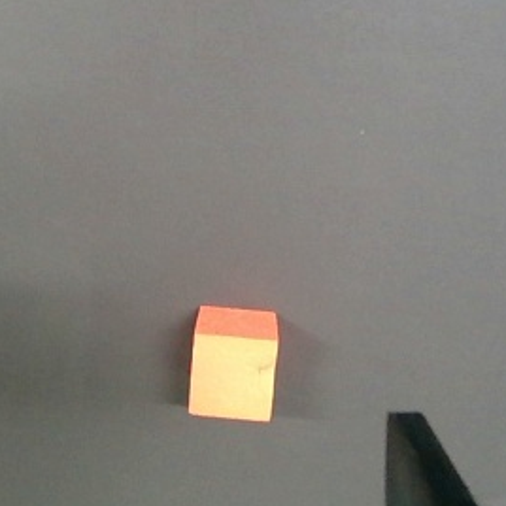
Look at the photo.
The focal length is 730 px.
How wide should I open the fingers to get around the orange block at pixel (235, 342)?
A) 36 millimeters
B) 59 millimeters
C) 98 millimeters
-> B
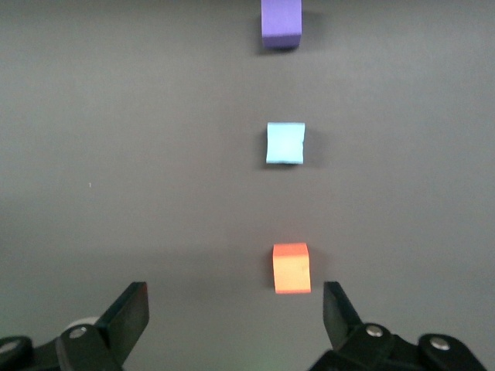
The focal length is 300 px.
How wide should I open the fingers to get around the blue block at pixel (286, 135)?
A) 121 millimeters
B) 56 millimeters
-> B
